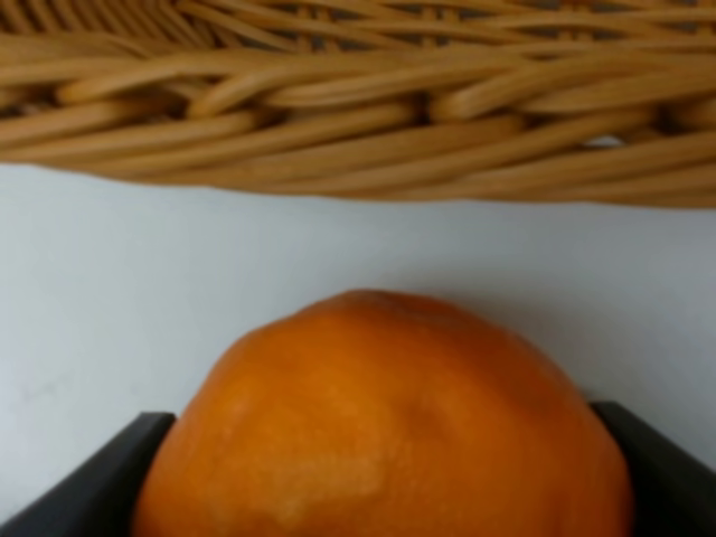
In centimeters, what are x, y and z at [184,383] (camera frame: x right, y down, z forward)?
(-4.0, 2.5, 15.5)

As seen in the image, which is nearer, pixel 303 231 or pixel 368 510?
pixel 368 510

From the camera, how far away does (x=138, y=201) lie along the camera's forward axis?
6.45 inches

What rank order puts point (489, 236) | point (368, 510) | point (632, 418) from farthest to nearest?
point (489, 236)
point (632, 418)
point (368, 510)

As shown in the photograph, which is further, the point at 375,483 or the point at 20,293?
the point at 20,293

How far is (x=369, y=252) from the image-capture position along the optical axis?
0.152 metres

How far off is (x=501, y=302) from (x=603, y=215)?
0.029 m

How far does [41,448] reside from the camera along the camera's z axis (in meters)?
0.158

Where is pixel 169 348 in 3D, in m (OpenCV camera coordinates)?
(-0.043, 0.017, 0.155)

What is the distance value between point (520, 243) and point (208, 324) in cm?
7.3

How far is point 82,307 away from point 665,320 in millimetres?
130

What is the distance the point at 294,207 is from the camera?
0.512 feet

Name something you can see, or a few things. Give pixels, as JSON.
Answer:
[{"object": "orange tangerine", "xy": [379, 436]}, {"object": "light orange-tan basket", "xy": [358, 101]}]

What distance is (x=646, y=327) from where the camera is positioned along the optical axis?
143mm

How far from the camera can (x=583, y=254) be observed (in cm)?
14.7

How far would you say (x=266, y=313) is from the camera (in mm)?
155

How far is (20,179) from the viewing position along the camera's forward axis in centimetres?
16.8

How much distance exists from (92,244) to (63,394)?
0.035 m
